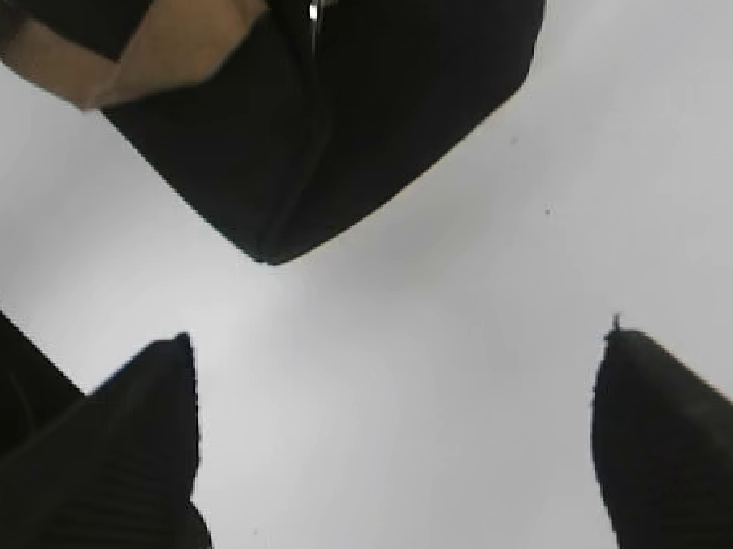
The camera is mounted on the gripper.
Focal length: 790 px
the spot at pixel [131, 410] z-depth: 9.6 cm
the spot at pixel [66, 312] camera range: 39.5 cm
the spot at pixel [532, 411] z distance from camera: 39.5 cm
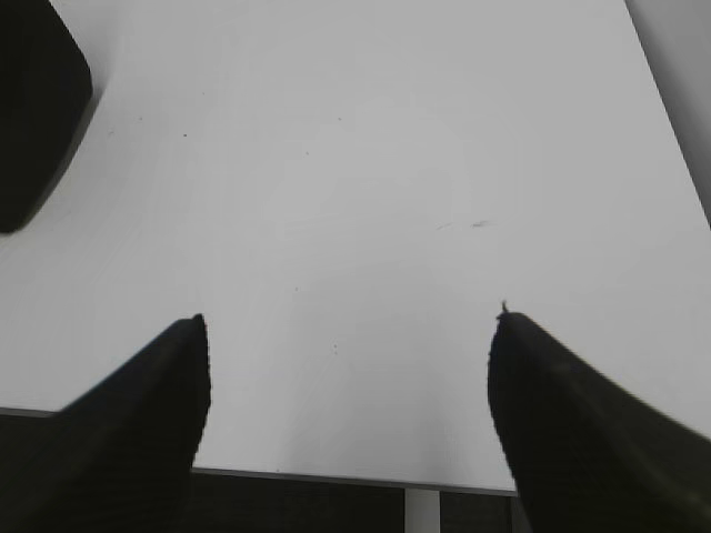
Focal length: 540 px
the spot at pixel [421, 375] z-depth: 34.5 cm
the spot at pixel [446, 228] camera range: 40.6 cm
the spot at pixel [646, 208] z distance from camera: 42.1 cm
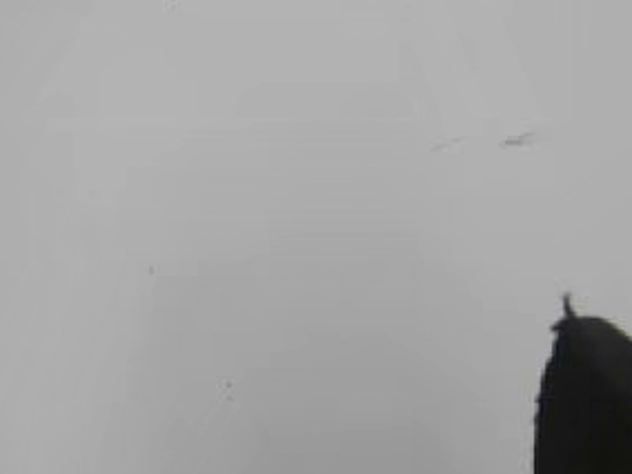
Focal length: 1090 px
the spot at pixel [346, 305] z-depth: 37.3 cm
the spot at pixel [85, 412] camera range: 34.8 cm
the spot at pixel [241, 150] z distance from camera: 40.1 cm
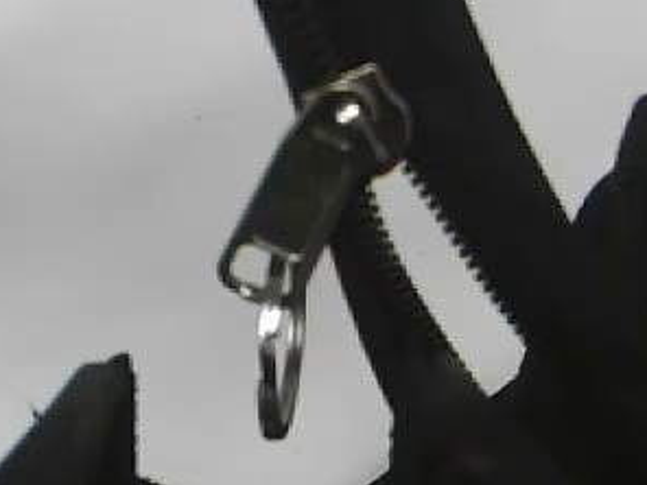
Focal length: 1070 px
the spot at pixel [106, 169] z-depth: 38.4 cm
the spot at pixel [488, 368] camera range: 34.0 cm
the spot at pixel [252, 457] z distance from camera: 33.2 cm
